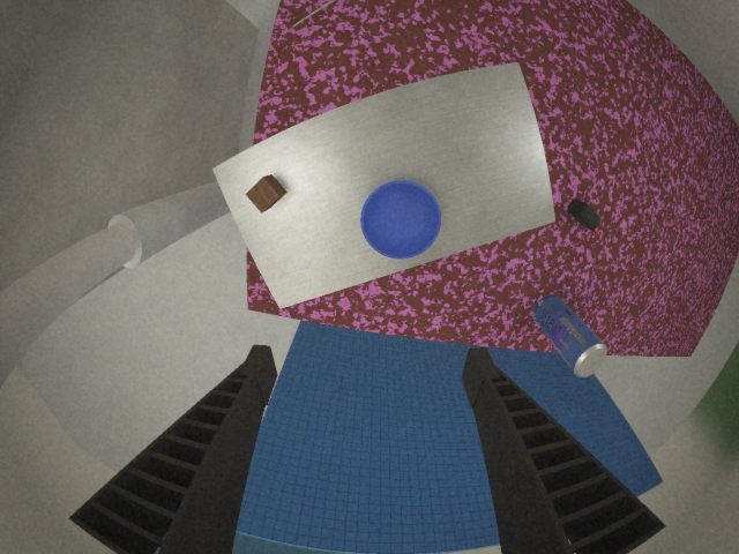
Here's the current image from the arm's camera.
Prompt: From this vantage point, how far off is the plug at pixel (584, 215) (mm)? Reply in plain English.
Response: Roughly 290 mm from the viewpoint.

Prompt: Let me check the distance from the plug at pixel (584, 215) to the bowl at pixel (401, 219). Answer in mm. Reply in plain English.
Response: Roughly 239 mm.

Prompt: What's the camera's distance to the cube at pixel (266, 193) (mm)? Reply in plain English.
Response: Depth: 301 mm.

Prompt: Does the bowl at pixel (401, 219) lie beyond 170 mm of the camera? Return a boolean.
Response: True

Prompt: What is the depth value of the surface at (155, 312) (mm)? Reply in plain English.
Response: The camera is 1160 mm from the surface at (155, 312).

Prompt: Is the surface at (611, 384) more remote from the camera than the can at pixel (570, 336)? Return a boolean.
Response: True

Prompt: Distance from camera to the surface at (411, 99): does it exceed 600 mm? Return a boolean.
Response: False

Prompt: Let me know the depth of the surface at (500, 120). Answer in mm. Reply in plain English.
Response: It's 285 mm away.

